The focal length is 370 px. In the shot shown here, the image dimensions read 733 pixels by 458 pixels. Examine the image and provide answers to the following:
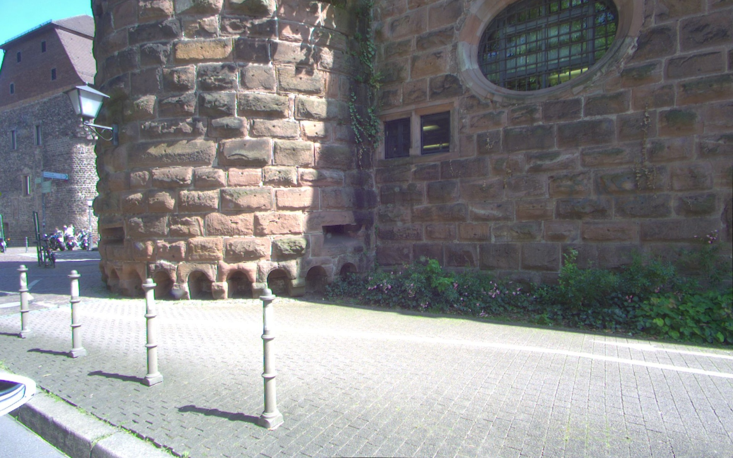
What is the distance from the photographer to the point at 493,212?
270 inches

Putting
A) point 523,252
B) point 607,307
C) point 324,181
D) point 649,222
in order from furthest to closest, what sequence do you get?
point 324,181
point 523,252
point 649,222
point 607,307

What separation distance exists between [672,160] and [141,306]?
28.5 feet

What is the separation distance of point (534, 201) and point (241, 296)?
557cm

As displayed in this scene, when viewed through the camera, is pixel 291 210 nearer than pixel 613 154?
No

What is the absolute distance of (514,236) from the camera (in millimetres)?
6670

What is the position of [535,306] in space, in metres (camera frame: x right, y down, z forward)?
(2.65, 1.06, 5.90)

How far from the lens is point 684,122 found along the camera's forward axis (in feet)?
17.7

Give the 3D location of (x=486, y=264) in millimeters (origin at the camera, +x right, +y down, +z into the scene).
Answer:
(2206, 500, 6929)

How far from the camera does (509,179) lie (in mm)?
6729

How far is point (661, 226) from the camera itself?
5.59 m

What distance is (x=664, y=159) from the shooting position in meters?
5.56

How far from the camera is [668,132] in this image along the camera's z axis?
18.2 ft

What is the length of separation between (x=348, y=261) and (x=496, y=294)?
2960 millimetres

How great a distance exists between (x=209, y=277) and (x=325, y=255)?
83.5 inches

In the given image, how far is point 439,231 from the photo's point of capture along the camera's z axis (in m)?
7.39

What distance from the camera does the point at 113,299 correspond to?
23.2 ft

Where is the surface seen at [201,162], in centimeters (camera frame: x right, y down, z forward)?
(-296, -127, 672)

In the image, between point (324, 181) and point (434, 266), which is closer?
point (434, 266)

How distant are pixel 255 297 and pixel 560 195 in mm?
5634

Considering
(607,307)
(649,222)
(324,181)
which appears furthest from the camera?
(324,181)

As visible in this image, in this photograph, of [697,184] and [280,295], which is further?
[280,295]

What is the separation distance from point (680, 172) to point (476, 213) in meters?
3.01
